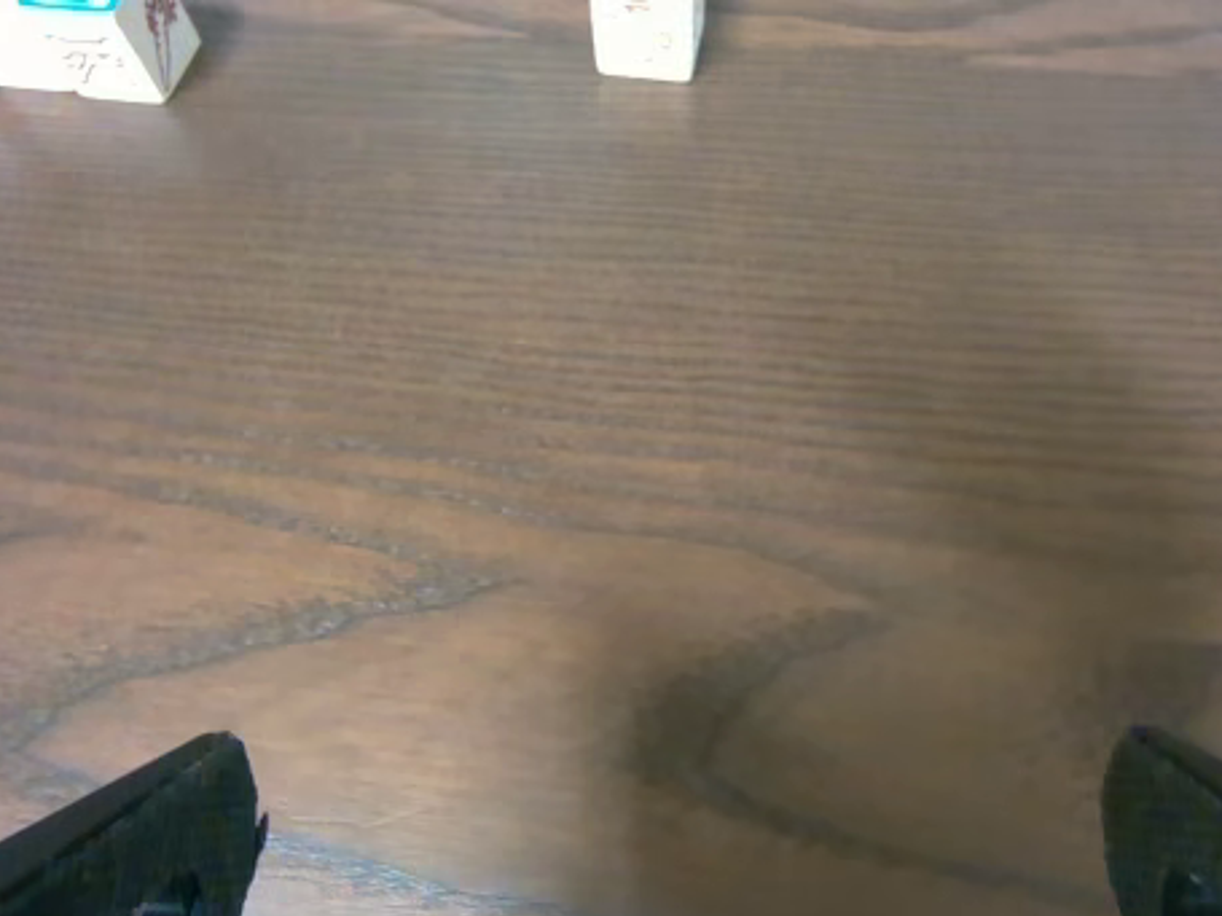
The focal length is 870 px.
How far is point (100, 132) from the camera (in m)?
0.258
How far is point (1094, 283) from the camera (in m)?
0.229
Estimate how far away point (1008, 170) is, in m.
0.247
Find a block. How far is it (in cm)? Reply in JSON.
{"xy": [653, 49], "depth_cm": 25.6}
